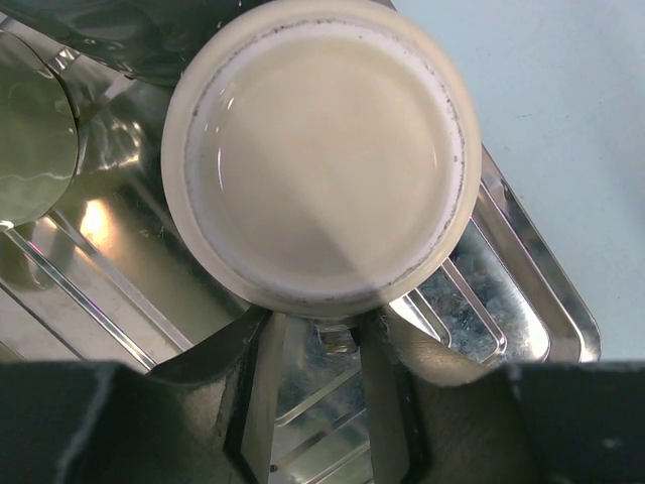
**Would you say the spot at (397, 76) is behind the spot at (75, 355), depth-wise, from the camera's view?
[a] Yes
[b] No**
b

**Would you say the spot at (414, 59) is behind the tray at (524, 272), depth-wise, from the camera's view?
[a] Yes
[b] No**
b

**Would you say the spot at (169, 240) is behind the spot at (247, 362), depth-wise, from the camera's view?
[a] No
[b] Yes**
b

**Would you say the spot at (142, 93) is behind the spot at (264, 378), depth-wise, from the camera's view?
[a] Yes
[b] No**
a

**how far between the spot at (397, 76) and the tray at (524, 272)
[a] 24.9 cm
[b] 14.2 cm**
b

**Please give distance of the spot at (414, 59) from the spot at (264, 378).
[a] 2.0 cm
[b] 4.3 cm
[c] 18.8 cm
[d] 8.9 cm**
d

**If I drew a straight line from the spot at (75, 355) to the spot at (142, 93), how long would it be?
[a] 3.6 cm
[b] 25.9 cm
[c] 13.4 cm
[d] 6.9 cm**
c

